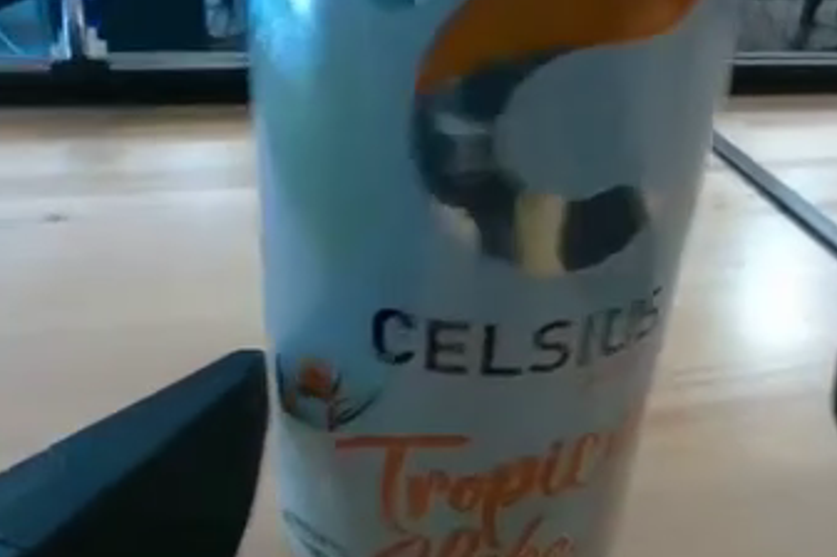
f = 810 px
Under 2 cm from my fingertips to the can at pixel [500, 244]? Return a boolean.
false
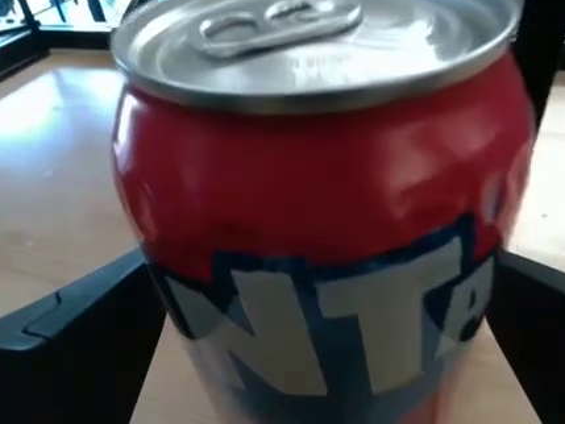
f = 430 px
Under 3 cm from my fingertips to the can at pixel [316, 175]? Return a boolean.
false
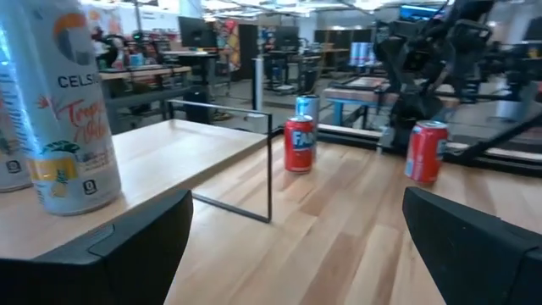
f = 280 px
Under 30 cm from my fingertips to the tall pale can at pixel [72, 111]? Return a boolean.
true
